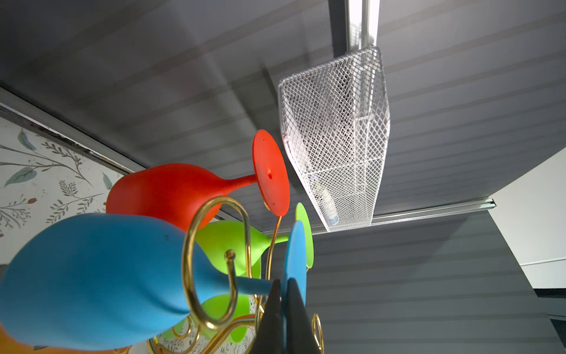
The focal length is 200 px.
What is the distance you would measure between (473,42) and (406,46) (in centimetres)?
8.7

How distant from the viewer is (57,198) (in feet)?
0.960

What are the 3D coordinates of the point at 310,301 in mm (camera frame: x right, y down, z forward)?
(115, 487, 831)

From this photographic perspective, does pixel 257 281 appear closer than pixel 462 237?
Yes

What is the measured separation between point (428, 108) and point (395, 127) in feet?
0.190

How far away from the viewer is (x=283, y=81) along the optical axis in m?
0.244

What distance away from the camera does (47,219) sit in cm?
28.0

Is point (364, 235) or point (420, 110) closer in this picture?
point (420, 110)

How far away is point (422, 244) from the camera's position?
0.787m

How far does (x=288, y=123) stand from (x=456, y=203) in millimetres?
893

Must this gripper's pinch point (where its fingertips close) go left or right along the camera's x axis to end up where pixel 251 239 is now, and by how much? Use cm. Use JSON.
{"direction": "left", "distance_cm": 4.0}

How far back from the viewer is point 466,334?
64.5cm

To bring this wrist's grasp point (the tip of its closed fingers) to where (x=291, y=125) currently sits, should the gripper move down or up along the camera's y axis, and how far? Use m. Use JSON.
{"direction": "up", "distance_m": 0.102}

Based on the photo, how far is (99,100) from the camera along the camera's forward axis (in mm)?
307

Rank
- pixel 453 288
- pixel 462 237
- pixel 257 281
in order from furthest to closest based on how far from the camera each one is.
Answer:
pixel 462 237 > pixel 453 288 > pixel 257 281

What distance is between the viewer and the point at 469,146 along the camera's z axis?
451mm

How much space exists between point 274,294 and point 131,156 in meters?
0.485

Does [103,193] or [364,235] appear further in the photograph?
[364,235]

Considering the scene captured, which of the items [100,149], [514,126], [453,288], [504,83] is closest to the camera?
[504,83]

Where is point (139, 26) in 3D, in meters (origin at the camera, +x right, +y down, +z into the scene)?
(-0.165, -0.161, 0.227)

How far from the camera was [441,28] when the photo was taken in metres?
0.244

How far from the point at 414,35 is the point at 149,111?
1.311ft

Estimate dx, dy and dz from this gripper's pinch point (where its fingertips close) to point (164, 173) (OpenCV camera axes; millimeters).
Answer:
(-111, -54, 93)

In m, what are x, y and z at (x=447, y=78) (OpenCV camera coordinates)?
(0.249, -0.140, 0.302)

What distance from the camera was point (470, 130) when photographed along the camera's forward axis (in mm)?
403

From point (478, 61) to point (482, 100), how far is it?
9.3cm

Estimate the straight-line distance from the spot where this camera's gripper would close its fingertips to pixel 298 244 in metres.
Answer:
0.029
